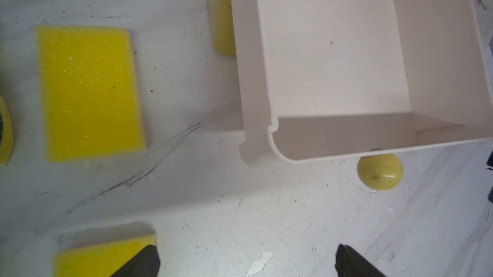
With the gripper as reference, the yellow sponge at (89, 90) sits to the left.
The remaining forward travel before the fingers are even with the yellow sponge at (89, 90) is 10.5 cm.
